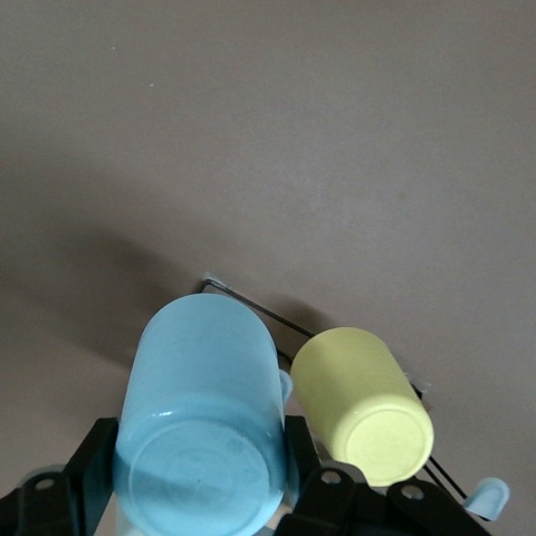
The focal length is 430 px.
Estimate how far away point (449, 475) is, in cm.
43.3
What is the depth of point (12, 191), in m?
0.348
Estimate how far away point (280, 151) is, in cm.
35.6
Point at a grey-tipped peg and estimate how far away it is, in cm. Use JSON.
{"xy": [488, 491], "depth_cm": 42.9}
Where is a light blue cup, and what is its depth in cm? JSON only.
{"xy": [204, 429], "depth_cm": 12.8}
